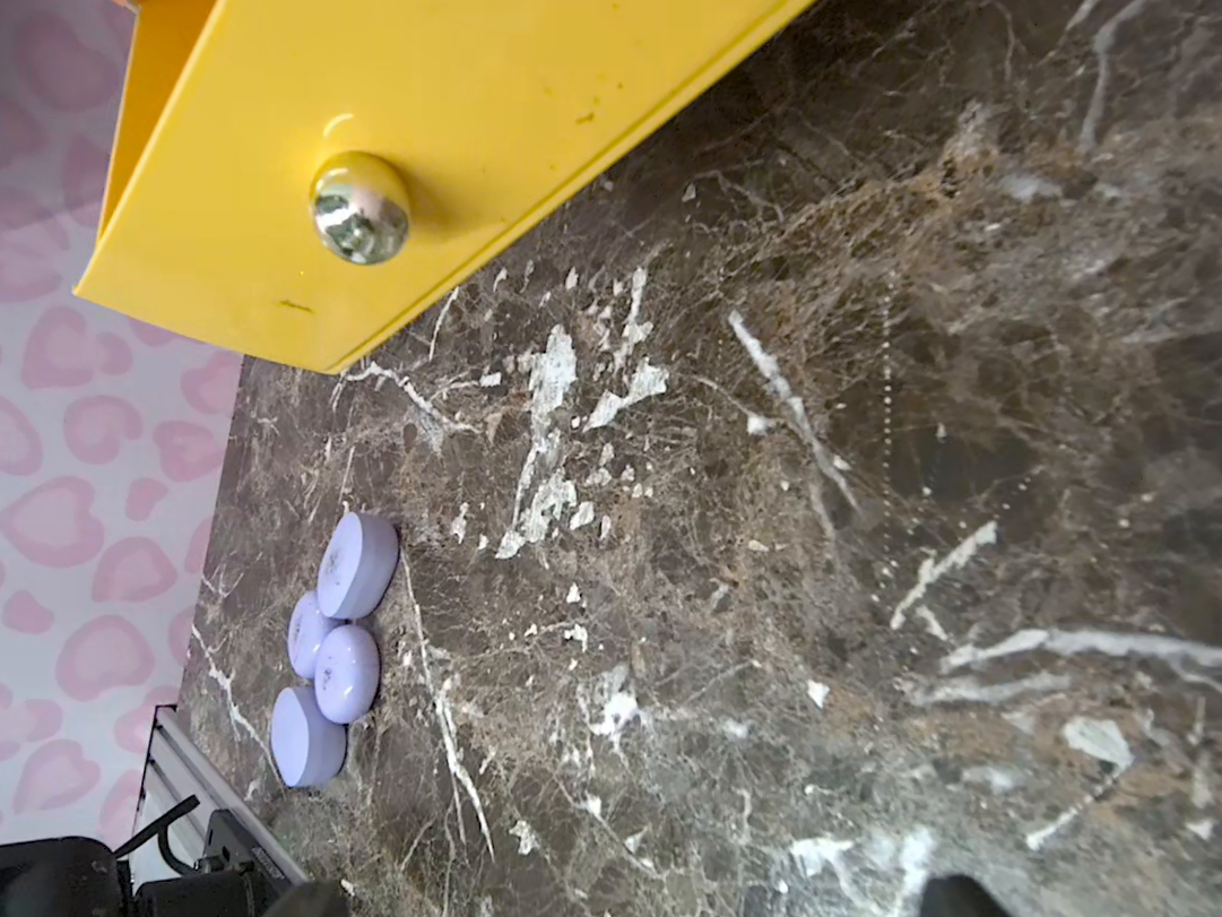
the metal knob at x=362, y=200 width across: 0.8 inches
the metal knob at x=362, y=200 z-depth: 6.5 inches
